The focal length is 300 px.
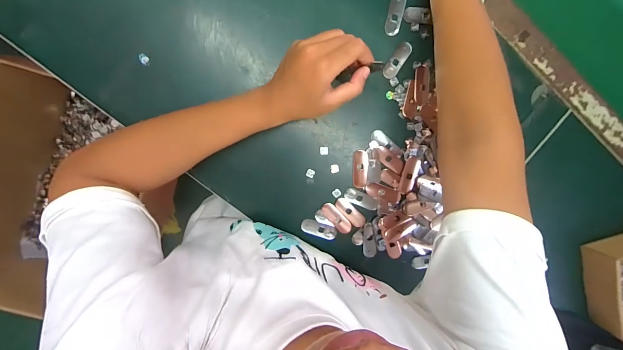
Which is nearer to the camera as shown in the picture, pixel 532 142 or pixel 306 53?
pixel 306 53

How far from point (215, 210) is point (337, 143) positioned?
233mm

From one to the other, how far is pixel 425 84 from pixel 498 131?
0.509ft

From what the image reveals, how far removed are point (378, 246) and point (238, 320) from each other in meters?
0.239

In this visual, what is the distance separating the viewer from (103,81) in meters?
0.356

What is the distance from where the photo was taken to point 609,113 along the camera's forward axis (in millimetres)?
424

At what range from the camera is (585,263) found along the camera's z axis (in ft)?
1.499

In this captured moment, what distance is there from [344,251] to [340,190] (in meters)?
0.086

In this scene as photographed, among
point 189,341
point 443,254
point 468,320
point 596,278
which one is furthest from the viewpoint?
point 596,278

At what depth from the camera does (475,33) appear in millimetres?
297

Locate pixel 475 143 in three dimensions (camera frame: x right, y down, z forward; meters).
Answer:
(0.147, -0.028, 0.266)

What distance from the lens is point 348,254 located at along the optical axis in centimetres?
41.6

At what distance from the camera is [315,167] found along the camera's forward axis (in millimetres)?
394

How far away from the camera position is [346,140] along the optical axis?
39.4 centimetres

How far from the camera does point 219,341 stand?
0.214 metres

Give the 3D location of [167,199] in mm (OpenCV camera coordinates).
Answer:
(-442, 75, 915)

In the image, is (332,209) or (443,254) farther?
(332,209)

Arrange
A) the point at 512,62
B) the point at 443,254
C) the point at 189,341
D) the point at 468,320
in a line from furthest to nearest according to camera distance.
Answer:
the point at 512,62 → the point at 443,254 → the point at 468,320 → the point at 189,341

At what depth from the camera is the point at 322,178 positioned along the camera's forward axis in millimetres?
398

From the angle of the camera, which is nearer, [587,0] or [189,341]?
[189,341]

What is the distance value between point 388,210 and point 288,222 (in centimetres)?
13.8

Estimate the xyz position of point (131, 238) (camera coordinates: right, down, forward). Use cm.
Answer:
(-15.8, 5.6, 26.2)

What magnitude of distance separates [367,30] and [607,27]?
1.559 feet
